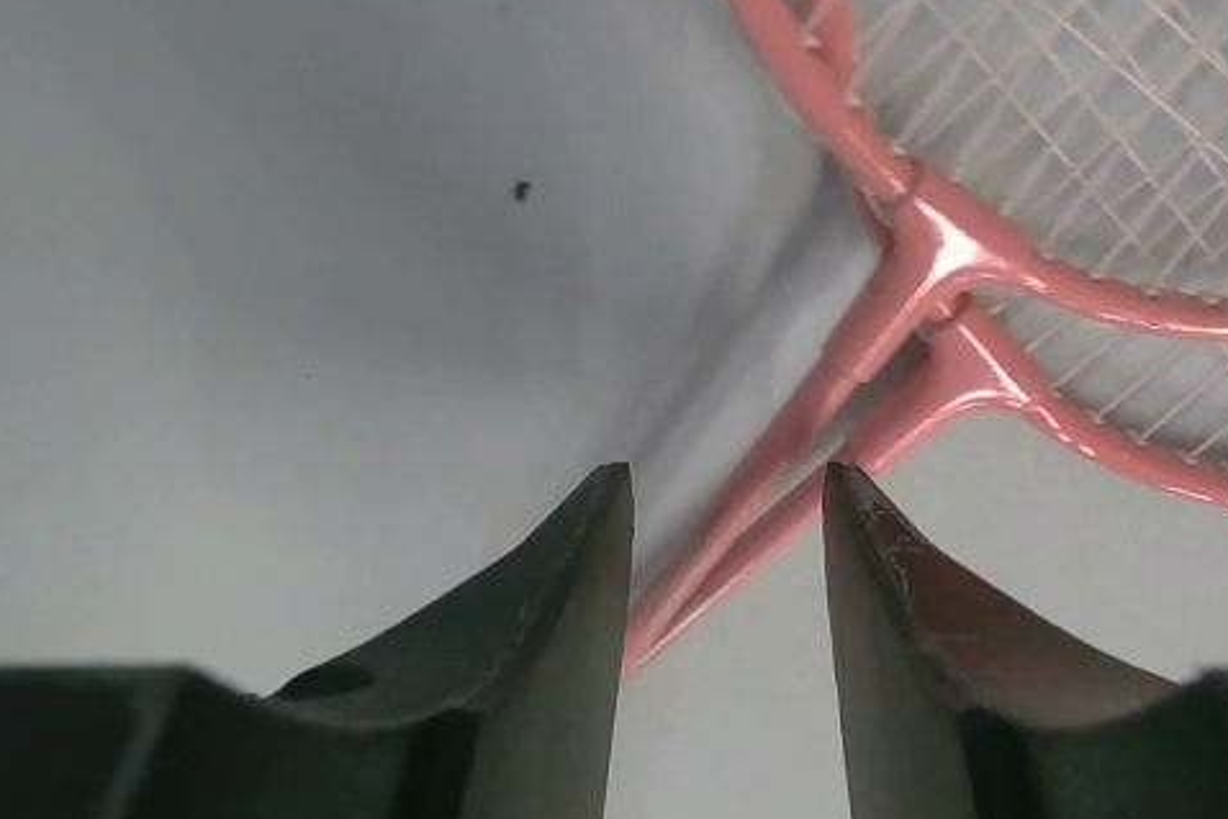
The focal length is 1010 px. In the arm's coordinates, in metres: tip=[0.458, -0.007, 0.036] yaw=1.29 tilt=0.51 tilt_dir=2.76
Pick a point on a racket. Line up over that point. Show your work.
Racket: pixel (1154, 19)
Going straight down, the gripper lands at: (720, 409)
Offset right in the image ≈ 0.063 m
Offset up in the image ≈ 0.062 m
Image right, in the arm's axes = (cos(yaw), sin(yaw)) = (cos(1.29), sin(1.29)) = (0.277, 0.961)
Image up, in the arm's axes = (-sin(yaw), cos(yaw)) = (-0.961, 0.277)
Move = offset right × image right + offset up × image up = 0.063 × (0.277, 0.961) + 0.062 × (-0.961, 0.277) = (-0.042, 0.078) m
Goal = tip + move = (0.458, -0.007) + (-0.042, 0.078) = (0.416, 0.071) m
Distance to move = √((-0.042)² + 0.078²) = 0.089 m
Lined up to begin with (within 0.02 m)? 0.089 ≥ 0.02, so no
